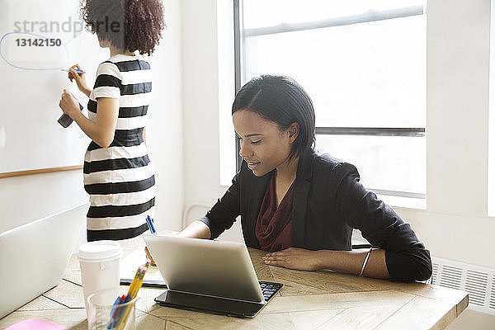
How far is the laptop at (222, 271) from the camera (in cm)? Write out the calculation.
Edge pixels: (159, 271), (283, 285)
Physical size ≈ 27.5 cm
Apparent size = √((283 − 159)² + (285 − 271)²) = 125 px
Focal length ≈ 520 px
Distance = focal length × physical size / apparent size = 520 × 27.5 / 125 = 114.4 cm
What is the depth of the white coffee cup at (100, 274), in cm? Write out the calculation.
Edge pixels: (88, 242), (88, 308)
Physical size ≈ 13.0 cm
Apparent size = 308 − 242 = 66 px
Distance = focal length × physical size / apparent size = 520 × 13.0 / 66 = 102.4 cm
